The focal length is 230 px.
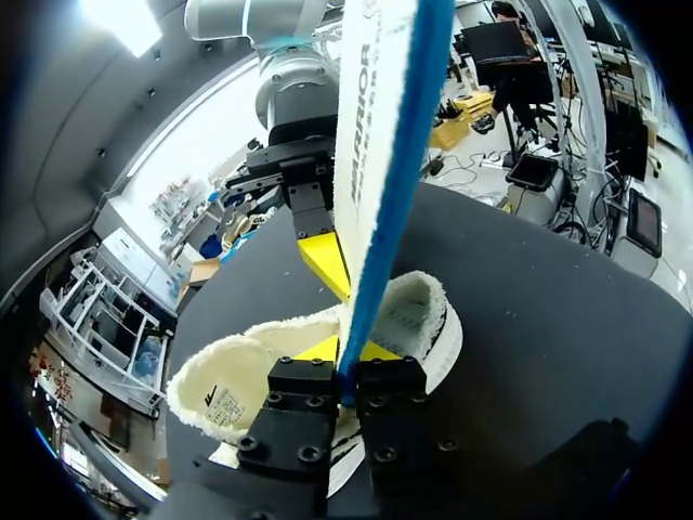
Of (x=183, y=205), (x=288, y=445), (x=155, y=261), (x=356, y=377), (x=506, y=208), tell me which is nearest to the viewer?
(x=288, y=445)

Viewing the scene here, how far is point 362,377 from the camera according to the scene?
0.247ft

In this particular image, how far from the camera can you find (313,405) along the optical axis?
0.211 ft

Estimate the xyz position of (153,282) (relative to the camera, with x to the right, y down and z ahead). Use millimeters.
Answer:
(-3325, 480, 2820)

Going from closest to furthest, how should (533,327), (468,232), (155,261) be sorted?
(533,327)
(468,232)
(155,261)

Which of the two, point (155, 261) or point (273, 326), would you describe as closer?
point (273, 326)

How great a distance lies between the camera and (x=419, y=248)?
242mm

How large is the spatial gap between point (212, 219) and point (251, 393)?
14.914 feet

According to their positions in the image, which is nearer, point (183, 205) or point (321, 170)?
point (321, 170)

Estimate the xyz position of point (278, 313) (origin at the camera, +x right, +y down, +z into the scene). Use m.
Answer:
(-0.096, 0.082, 0.299)

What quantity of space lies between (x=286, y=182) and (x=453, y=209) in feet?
0.651

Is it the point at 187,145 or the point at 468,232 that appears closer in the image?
the point at 468,232

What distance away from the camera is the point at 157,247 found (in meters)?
3.324

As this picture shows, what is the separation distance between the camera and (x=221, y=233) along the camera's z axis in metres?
1.243

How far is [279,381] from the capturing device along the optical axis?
73 millimetres

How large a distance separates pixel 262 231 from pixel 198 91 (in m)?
4.451

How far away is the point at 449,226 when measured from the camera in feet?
0.778

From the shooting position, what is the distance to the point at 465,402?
120mm

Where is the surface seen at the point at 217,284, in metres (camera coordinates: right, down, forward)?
(-0.343, 0.079, 0.524)

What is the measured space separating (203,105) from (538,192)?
5.006 meters

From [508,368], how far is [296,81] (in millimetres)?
294

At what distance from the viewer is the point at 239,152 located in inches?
148.85
